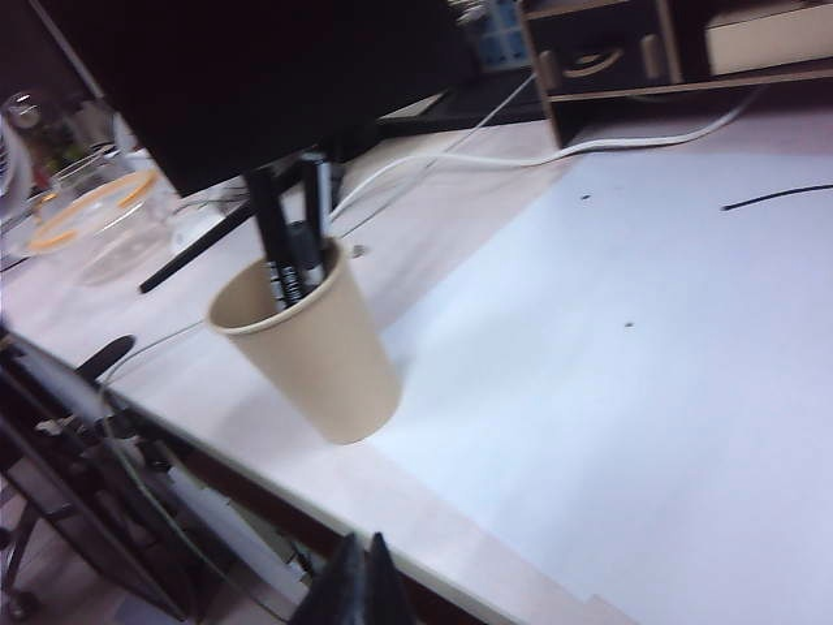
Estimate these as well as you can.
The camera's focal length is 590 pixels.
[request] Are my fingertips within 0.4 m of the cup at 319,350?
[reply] yes
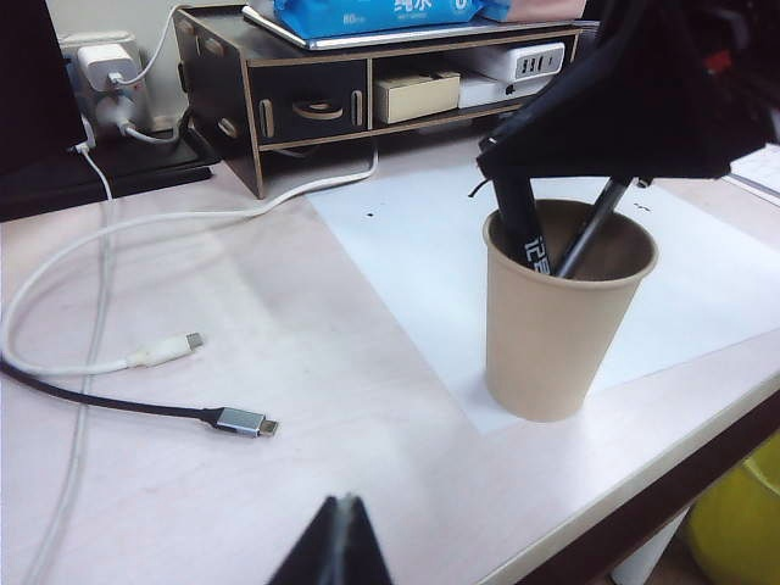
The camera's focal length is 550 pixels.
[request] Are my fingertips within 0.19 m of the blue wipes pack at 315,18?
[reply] no
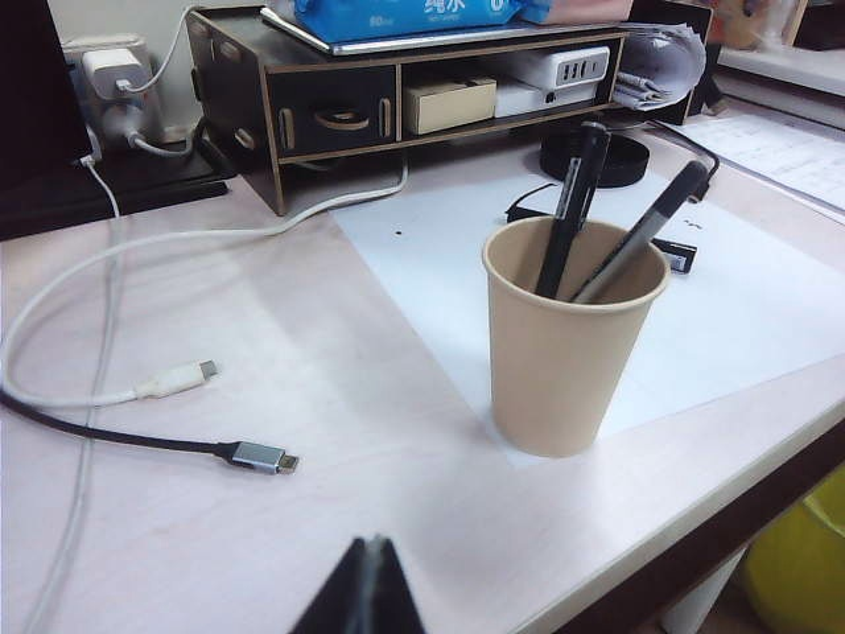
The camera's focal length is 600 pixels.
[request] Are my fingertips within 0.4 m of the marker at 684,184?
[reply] yes
